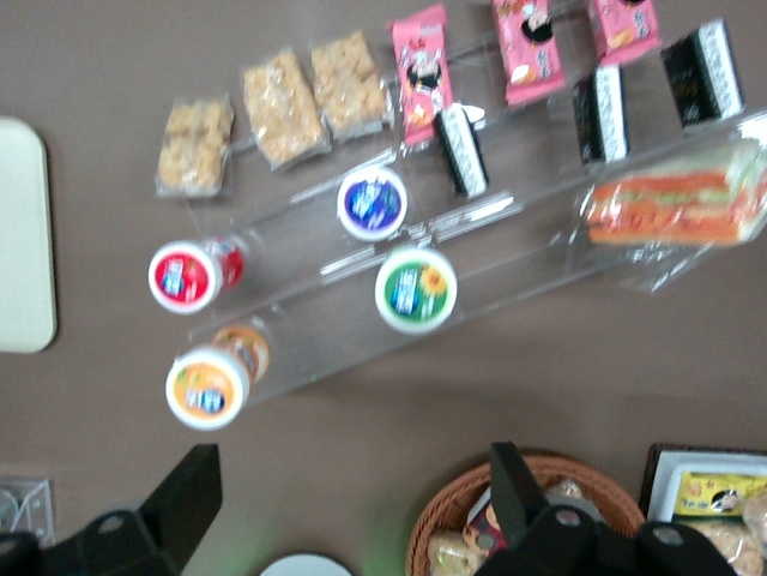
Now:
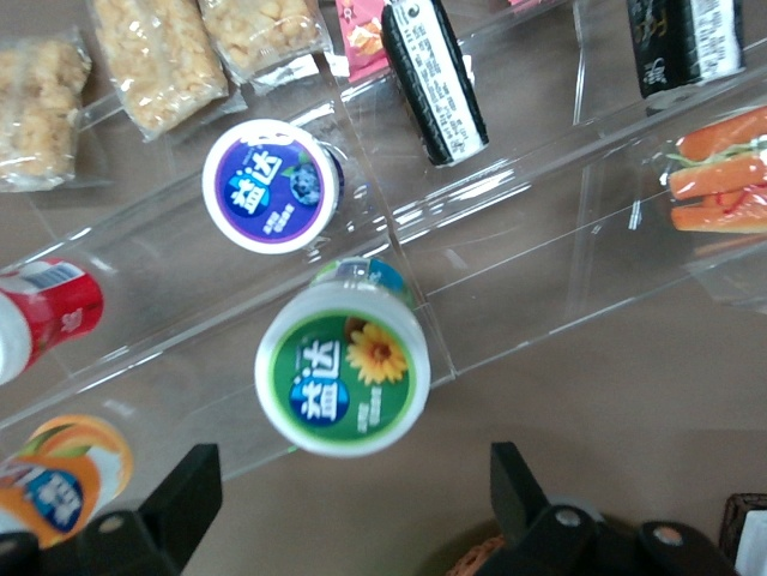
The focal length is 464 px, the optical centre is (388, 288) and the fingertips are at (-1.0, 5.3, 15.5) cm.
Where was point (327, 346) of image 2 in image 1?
[410, 276]
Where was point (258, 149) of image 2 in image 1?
[369, 183]
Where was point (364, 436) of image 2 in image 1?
[424, 320]
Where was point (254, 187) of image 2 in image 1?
[364, 203]
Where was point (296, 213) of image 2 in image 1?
[385, 218]
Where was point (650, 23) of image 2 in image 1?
[582, 126]
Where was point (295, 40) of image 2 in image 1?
[373, 114]
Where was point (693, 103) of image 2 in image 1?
[606, 171]
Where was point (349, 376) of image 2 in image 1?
[419, 291]
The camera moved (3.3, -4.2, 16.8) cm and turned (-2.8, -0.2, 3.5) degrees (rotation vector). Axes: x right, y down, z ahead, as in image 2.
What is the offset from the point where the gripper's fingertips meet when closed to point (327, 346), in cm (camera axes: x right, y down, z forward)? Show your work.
Match in image 1: (410, 276)
Lens distortion: small
Without the rotation = (410, 276) rotated by (2.8, 0.2, -3.5) degrees = (410, 252)
Disparity in y = 252 − 346 = -94 px
Pixels from centre = 252 − 288 = -36 px
Depth = (focal length × move down − pixels from centre × move ahead) ÷ disparity = (464 × (-4.2) − (-36) × 16.8) ÷ (-94) = (-1948.8 − (-604.8)) ÷ (-94) = -1344 ÷ (-94) = 14.3 cm
Right of the camera = (x − centre x) × depth ÷ focal length = (327 − 388) × 14.3 ÷ 464 = -1.9 cm
Down from the camera = (y − centre y) × depth ÷ focal length = (346 − 288) × 14.3 ÷ 464 = 1.8 cm
From the fingertips = (right, down, depth) − fingertips = (-1.9, 1.8, 14.3) − (-1.0, 5.3, 15.5) = (-0.9, -3.5, -1.2) cm
Between the fingers? no
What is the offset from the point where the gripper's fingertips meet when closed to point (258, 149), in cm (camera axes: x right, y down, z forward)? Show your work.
Match in image 1: (369, 183)
Lens distortion: small
Without the rotation = (369, 183) rotated by (2.8, 0.2, -3.5) degrees = (363, 160)
Disparity in x = 363 − 258 = 105 px
Pixels from centre = 363 − 388 = -25 px
Depth = (focal length × move right − pixels from centre × move ahead) ÷ disparity = (464 × 3.3 − (-25) × 16.8) ÷ 105 = (1531.2 − (-420)) ÷ 105 = 1951.2 ÷ 105 = 18.6 cm
Right of the camera = (x − centre x) × depth ÷ focal length = (258 − 388) × 18.6 ÷ 464 = -5.2 cm
Down from the camera = (y − centre y) × depth ÷ focal length = (149 − 288) × 18.6 ÷ 464 = -5.6 cm
From the fingertips = (right, down, depth) − fingertips = (-5.2, -5.6, 18.6) − (-1.0, 5.3, 15.5) = (-4.2, -10.9, 3.1) cm
Between the fingers? no
